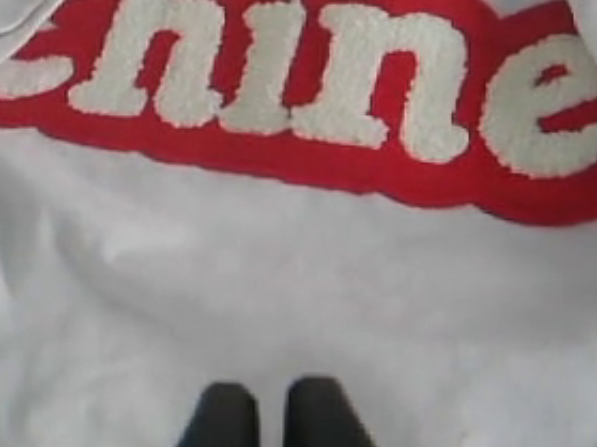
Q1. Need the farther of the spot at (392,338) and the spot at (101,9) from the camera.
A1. spot at (101,9)

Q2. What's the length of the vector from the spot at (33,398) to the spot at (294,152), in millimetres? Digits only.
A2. 96

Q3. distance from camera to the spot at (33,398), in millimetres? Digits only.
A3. 284

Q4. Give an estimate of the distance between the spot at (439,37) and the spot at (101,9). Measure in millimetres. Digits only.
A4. 106

